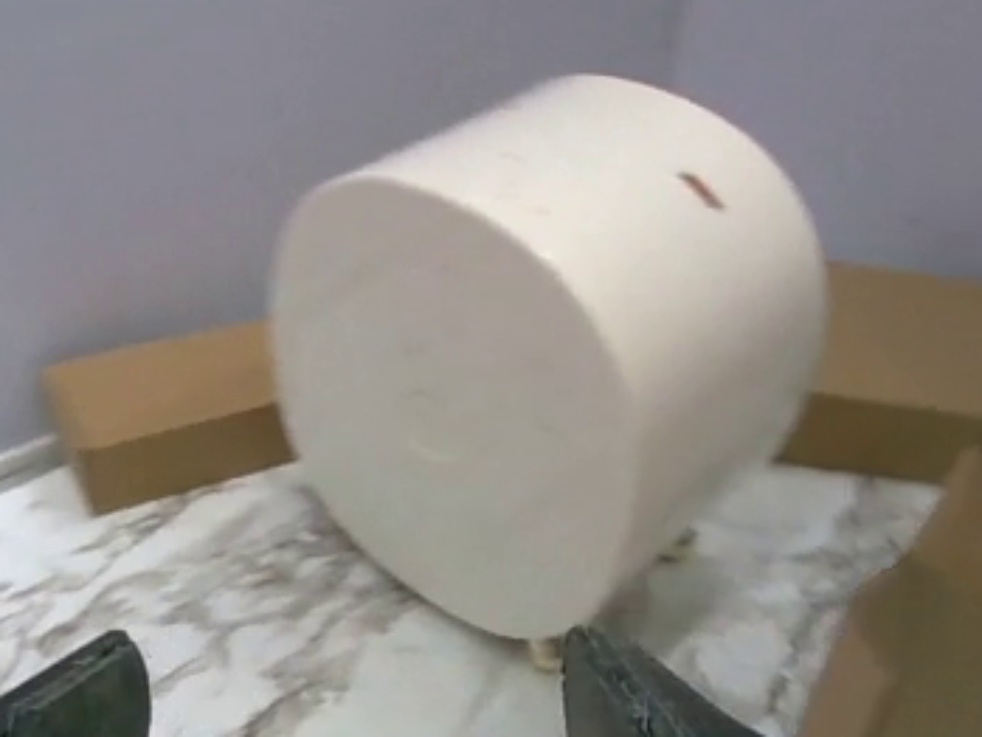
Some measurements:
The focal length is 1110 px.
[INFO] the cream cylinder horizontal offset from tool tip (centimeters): right by 7
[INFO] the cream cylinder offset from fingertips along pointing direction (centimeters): 26
